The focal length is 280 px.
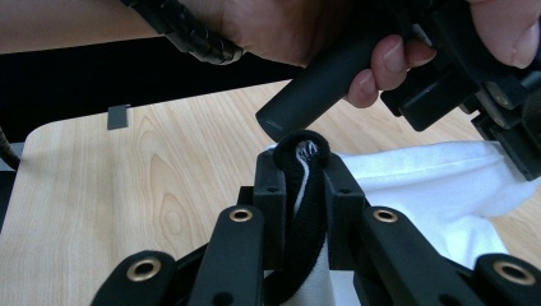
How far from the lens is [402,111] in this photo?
0.430 feet

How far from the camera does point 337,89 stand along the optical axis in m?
0.135

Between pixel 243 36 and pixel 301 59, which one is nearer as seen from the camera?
pixel 243 36

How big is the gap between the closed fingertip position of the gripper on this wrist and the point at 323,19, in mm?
75

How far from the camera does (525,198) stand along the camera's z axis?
0.150 metres

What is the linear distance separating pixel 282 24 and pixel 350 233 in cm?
8.9

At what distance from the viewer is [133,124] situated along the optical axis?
32.2cm

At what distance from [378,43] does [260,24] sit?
2.10 inches

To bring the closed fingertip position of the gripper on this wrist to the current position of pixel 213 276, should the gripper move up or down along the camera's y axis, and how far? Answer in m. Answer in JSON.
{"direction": "down", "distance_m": 0.016}

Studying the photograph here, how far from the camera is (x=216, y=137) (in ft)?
1.034

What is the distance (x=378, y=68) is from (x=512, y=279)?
97 millimetres

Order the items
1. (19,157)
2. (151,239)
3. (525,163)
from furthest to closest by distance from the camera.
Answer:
(19,157) → (151,239) → (525,163)

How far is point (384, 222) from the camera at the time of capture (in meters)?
0.068

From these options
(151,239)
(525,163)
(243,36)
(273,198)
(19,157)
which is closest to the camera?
(273,198)

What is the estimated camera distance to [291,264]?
0.269ft

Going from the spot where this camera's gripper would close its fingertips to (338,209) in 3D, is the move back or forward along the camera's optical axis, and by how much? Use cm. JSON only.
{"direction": "back", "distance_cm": 3.7}

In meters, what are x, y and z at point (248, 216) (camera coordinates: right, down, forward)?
(-0.006, 0.016, 0.072)

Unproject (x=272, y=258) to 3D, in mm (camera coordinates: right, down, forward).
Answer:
(1, 30, 78)

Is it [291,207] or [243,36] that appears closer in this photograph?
[291,207]

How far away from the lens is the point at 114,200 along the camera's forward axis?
243 millimetres

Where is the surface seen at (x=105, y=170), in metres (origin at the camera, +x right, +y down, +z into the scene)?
(-0.160, 0.017, 0.268)

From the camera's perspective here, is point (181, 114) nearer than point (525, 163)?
No

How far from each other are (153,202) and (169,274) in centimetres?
20.8

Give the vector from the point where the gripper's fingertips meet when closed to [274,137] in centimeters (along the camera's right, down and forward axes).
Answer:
(-0.6, -1.5, 2.9)

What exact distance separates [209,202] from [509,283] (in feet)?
0.728

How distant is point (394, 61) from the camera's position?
0.398ft
